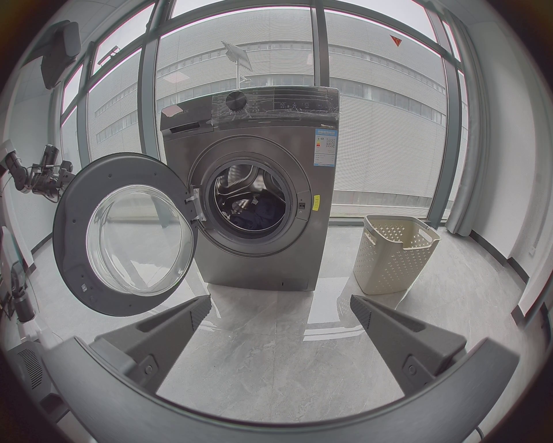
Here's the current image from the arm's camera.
the basket @ <395, 251> to the machine @ <259, 132> dist: 668mm.
the basket @ <395, 251> range from camera: 508mm.
depth excess of point <240, 245> over the machine @ <259, 132>: 197mm.
farther from viewpoint point <304, 306> vs point <239, 125>: Point <304, 306>.
point <240, 245>–point <388, 145> distance: 1413mm.
point <388, 145>/point <182, 138> closer to camera: Point <182, 138>.
